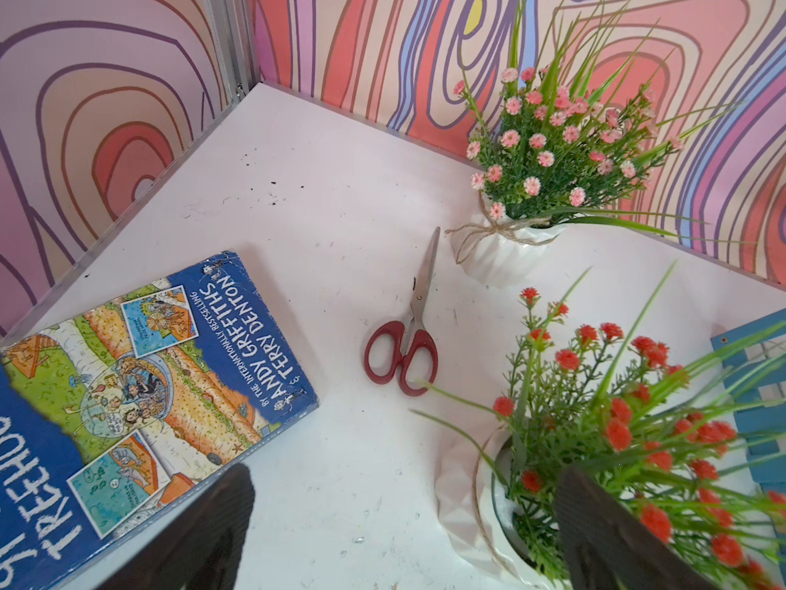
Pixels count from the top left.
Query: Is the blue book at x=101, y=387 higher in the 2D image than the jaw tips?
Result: yes
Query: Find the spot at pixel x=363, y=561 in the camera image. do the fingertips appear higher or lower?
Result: higher
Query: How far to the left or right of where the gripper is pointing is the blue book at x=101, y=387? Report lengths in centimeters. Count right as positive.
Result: -18.9
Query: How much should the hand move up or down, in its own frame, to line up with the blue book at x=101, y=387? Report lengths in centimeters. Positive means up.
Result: -5.6
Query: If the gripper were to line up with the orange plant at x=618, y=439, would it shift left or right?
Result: right
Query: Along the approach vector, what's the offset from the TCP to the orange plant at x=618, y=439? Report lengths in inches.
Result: 0.8
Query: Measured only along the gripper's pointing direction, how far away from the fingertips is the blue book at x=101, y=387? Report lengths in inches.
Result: 4.0
